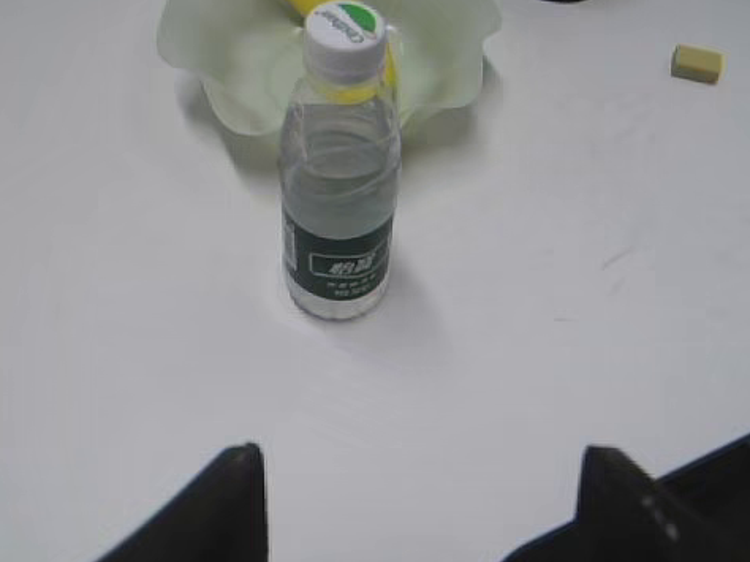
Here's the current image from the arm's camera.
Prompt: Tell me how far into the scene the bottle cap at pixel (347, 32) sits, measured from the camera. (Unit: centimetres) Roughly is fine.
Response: I'd estimate 29 centimetres.

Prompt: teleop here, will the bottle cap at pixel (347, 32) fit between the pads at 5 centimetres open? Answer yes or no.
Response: Yes

